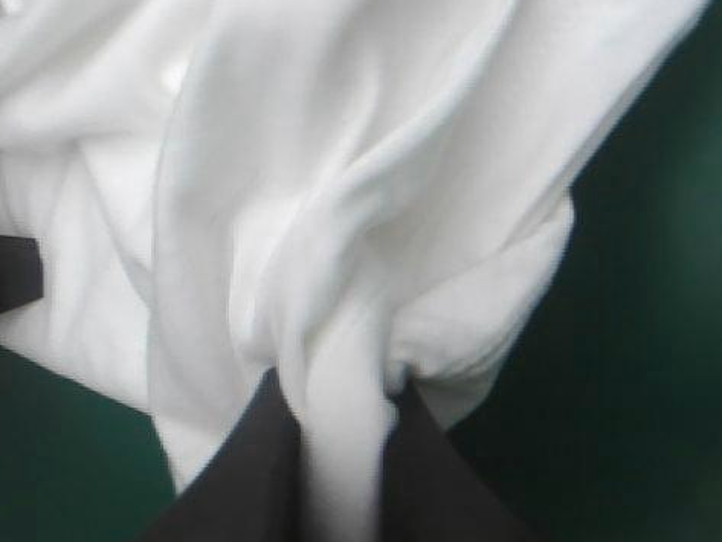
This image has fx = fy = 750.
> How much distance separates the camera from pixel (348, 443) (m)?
0.097 m
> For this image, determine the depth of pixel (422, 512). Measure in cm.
8.2 cm
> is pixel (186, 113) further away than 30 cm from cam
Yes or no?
no
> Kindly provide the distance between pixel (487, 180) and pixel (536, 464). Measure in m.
0.068 m
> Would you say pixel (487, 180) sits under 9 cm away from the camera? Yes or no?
no
